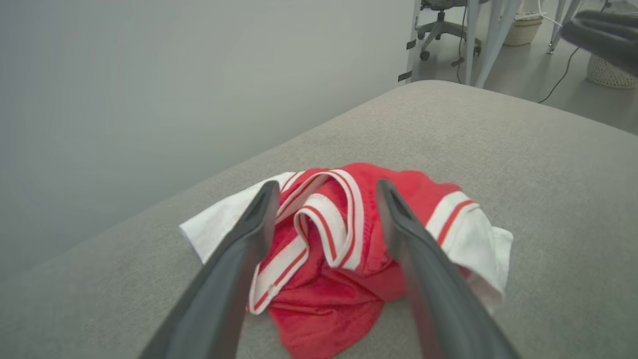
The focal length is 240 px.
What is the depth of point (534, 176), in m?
0.289
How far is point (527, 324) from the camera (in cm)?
16.9
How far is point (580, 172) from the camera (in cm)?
28.7
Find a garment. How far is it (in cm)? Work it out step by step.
Location: (324, 299)
Opposite edges: (329, 169), (373, 326)
Span in pixels = √((373 − 329)² + (326 − 169)²) = 163 px
Real span ≈ 11.7 cm
Distance from the camera = focal length × real span / span in pixels = 240 × 11.7 / 163 = 17.2 cm
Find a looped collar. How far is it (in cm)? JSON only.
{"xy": [324, 220], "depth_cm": 15.1}
